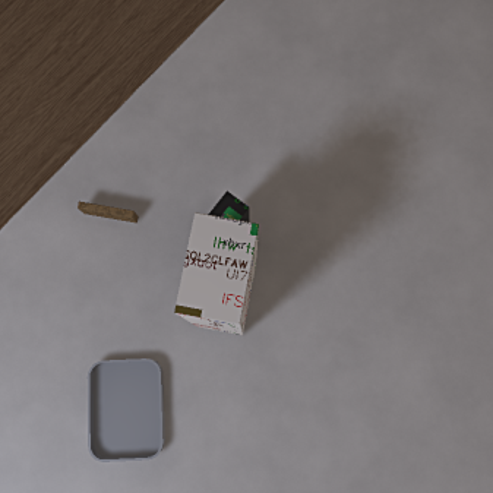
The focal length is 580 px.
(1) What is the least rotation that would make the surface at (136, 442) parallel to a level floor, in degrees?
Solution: 0 deg
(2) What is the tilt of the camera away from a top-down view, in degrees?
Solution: 11 deg
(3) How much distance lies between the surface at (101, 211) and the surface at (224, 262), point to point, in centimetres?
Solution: 22.9 cm
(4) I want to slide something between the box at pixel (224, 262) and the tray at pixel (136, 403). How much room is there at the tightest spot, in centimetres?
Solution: 5.5 cm
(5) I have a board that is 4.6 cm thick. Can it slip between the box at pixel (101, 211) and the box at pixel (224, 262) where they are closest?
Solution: Yes
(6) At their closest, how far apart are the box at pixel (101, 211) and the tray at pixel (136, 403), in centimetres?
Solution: 14.4 cm
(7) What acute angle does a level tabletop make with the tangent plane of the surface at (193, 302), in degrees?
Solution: 0 deg
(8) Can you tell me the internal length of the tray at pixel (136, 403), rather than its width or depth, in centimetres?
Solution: 9.5 cm
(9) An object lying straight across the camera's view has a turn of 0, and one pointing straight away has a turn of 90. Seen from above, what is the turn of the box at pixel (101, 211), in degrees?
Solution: 10 deg
